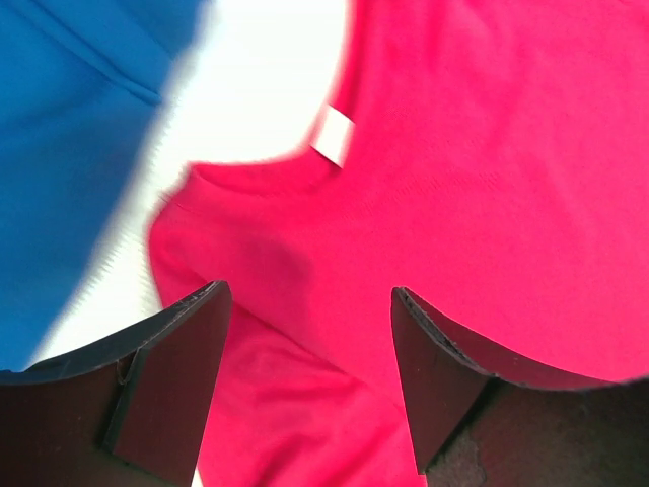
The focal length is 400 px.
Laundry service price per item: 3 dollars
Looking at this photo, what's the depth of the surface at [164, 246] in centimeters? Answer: 21.3
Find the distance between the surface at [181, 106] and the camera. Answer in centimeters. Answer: 20.7
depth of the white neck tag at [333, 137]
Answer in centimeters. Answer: 22.7
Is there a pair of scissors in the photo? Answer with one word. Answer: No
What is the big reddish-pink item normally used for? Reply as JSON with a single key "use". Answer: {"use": "wearing as clothing"}
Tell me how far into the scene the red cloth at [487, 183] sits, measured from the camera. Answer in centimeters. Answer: 26.2
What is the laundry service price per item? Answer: The laundry service costs 3 dollars per item.
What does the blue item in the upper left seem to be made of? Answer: Soft fabric
